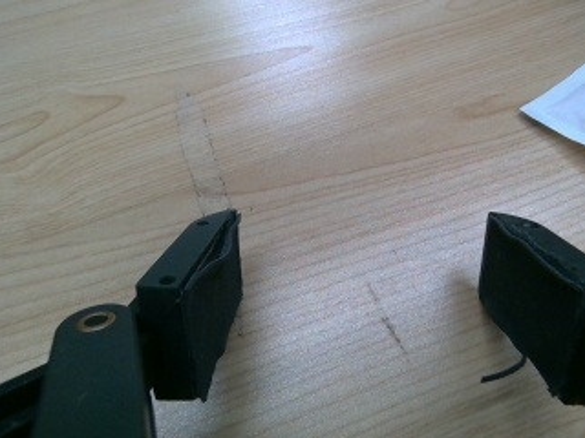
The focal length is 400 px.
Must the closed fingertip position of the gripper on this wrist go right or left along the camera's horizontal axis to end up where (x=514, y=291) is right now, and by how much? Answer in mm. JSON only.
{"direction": "right", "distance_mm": 25}

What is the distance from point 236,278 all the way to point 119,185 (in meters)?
0.063

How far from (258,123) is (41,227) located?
7.4cm

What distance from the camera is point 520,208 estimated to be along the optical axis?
0.114 meters

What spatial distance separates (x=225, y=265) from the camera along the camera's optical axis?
8.1 cm

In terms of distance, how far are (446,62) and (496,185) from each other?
0.057m

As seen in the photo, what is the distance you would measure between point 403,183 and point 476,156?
1.07 inches

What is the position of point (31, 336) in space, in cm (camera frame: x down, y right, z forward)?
(3.0, -6.7, 10.8)

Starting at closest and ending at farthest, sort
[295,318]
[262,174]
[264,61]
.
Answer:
[295,318] → [262,174] → [264,61]

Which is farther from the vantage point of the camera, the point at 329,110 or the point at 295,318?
the point at 329,110

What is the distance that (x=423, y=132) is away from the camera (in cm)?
13.1

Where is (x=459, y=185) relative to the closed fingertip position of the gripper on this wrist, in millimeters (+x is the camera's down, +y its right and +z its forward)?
(-18, 32, 7)

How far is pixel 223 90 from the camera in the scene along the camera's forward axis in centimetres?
14.7

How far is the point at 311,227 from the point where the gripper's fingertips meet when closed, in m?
0.015

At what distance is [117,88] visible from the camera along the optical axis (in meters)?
0.152

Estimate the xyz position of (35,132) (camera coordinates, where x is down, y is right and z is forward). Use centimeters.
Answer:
(-3.0, -8.8, 14.4)

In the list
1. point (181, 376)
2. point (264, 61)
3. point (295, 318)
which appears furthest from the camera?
point (264, 61)

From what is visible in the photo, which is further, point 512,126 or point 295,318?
point 512,126

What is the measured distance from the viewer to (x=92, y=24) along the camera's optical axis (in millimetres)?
172

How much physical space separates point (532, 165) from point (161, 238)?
0.117 metres

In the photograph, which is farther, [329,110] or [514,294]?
[329,110]

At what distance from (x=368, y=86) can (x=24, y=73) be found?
0.130 metres

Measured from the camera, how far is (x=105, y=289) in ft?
0.370

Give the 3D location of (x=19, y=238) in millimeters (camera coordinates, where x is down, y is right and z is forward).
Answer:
(6, -80, 123)

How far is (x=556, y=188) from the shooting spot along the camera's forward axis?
0.116 meters

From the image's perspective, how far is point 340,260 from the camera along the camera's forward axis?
11.1 centimetres

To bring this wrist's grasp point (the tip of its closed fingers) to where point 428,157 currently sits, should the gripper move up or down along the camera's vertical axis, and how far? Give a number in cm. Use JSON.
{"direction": "up", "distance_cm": 2.7}
